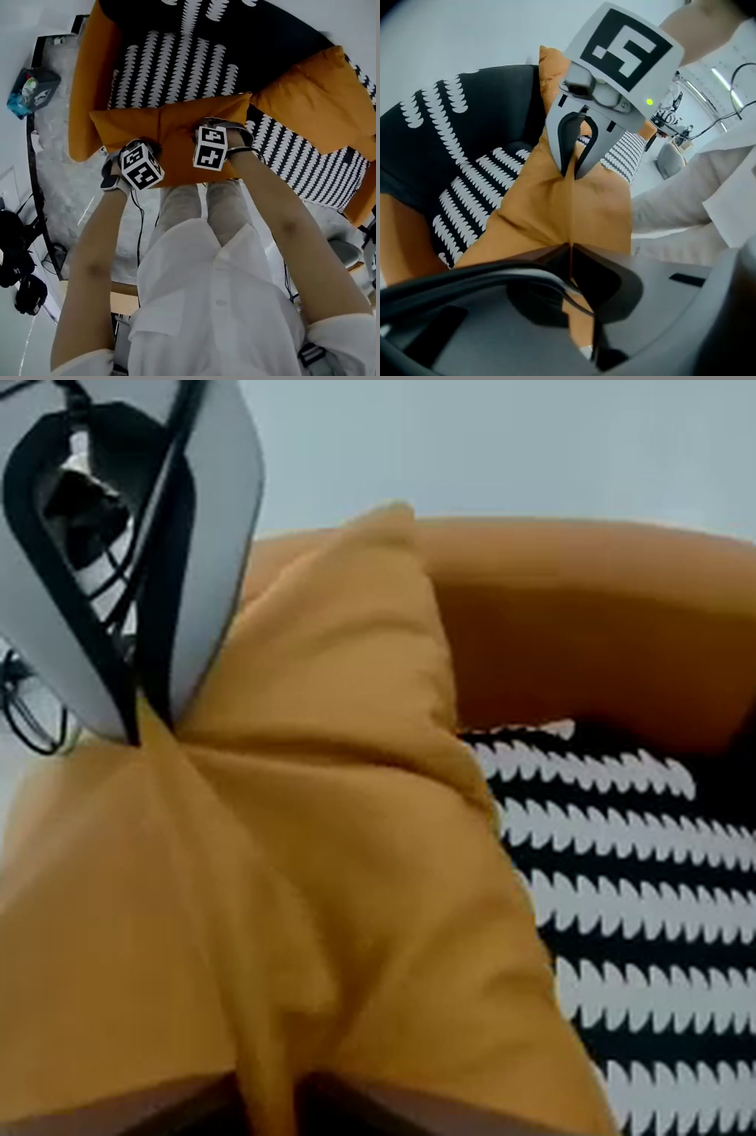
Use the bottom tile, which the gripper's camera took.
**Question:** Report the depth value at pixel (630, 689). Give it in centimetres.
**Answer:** 40.6cm

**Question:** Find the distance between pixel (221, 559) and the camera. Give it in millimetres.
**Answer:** 122mm

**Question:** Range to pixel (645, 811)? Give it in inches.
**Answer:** 14.7in

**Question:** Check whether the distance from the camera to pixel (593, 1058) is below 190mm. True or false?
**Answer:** False

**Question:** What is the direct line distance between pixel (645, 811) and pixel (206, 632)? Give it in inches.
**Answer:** 14.8in

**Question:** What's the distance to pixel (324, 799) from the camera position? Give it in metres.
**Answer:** 0.152m

